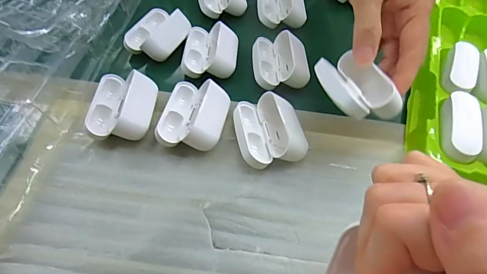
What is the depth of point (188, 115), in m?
0.29
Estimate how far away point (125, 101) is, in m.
0.30
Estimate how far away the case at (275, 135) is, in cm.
30.1
